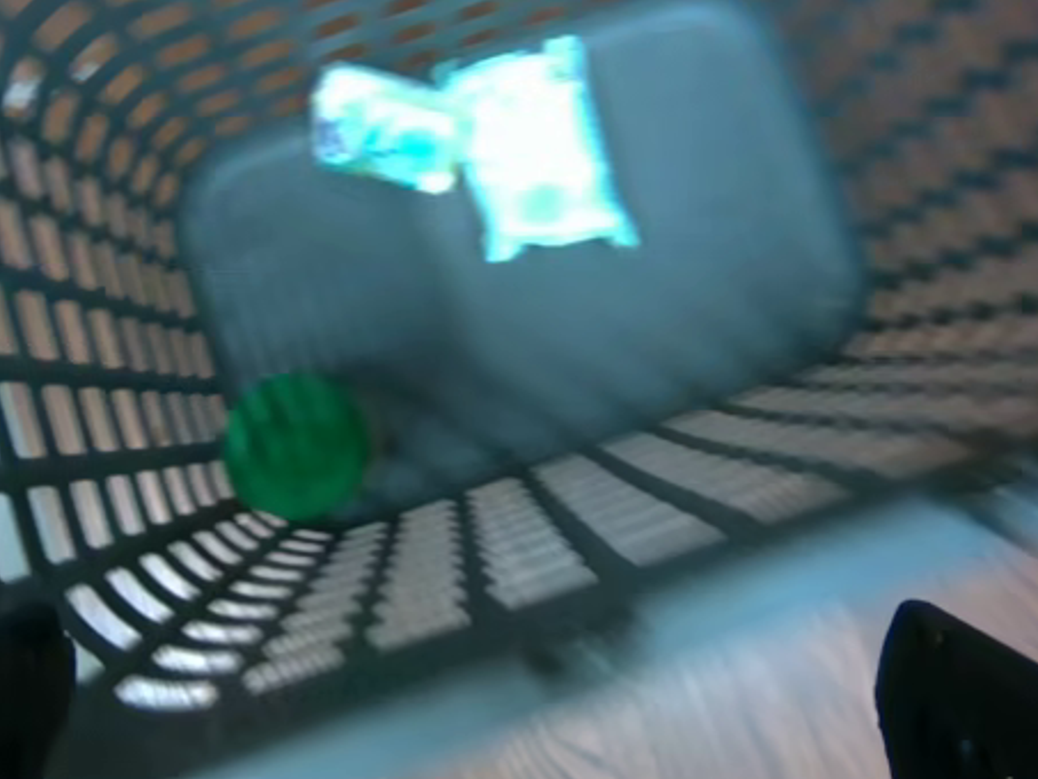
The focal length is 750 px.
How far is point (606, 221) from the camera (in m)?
0.415
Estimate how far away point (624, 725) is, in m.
0.429
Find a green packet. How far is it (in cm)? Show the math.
Pixel: (386, 120)
Edge pixels: (312, 108), (458, 146)
Size in pixels = sqrt((458 - 312)**2 + (146 - 108)**2) = 151 px
Actual size ~ 7.8 cm
Depth = focal length * actual size / size in pixels = 750 * 7.8 / 151 = 38.7 cm
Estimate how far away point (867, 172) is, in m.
0.386
